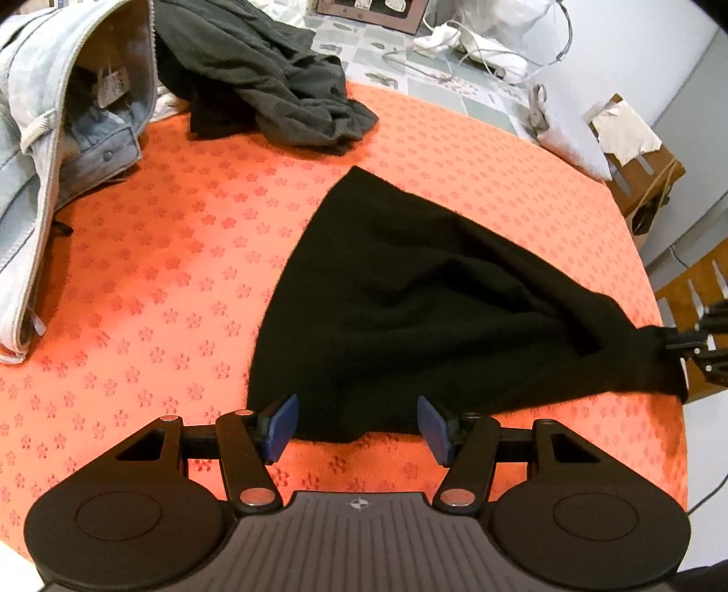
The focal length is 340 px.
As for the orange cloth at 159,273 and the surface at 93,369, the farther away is the orange cloth at 159,273.
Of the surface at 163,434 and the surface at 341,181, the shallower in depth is the surface at 163,434.
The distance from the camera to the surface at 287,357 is 8 inches.
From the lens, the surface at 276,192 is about 11 inches away.
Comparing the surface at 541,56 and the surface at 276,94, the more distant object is the surface at 541,56.
